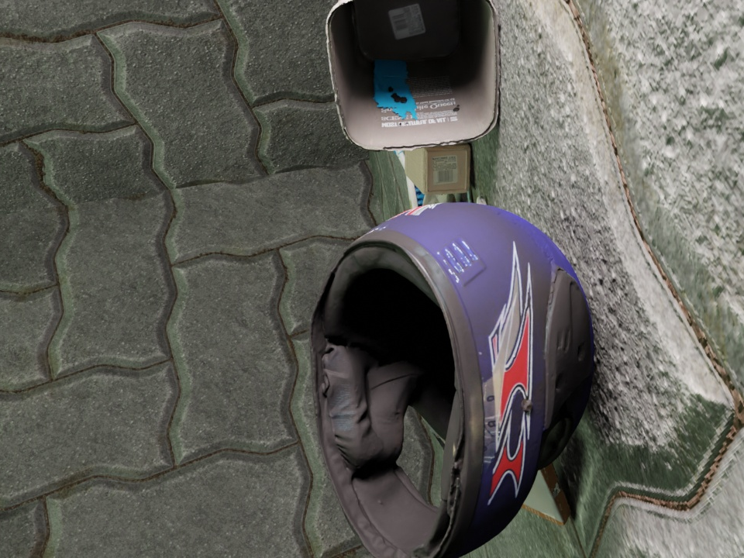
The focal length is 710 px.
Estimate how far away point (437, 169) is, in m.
1.096
